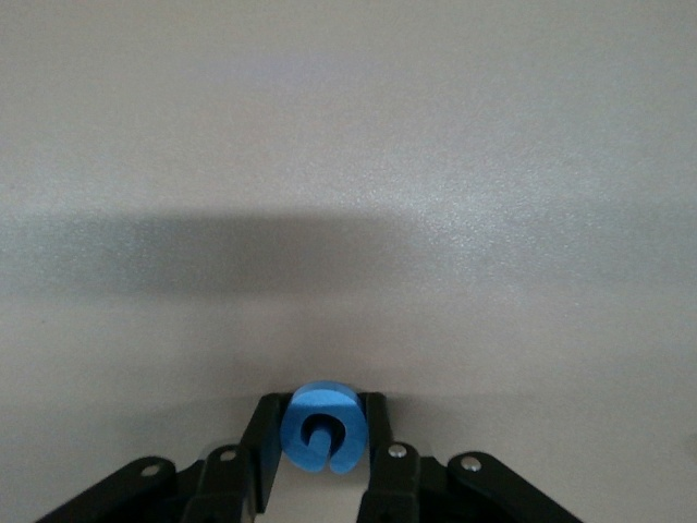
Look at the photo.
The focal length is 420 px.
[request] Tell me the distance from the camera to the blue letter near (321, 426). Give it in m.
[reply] The depth is 0.151 m.
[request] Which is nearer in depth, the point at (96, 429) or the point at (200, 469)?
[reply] The point at (200, 469) is in front.
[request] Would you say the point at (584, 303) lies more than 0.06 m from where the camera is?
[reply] yes
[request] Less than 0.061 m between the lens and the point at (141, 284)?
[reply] no
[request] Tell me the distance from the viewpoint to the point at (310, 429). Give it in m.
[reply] Maybe 0.151 m.
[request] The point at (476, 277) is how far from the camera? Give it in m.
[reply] About 0.152 m from the camera.
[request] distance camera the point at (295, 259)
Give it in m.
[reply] It's roughly 0.151 m from the lens.
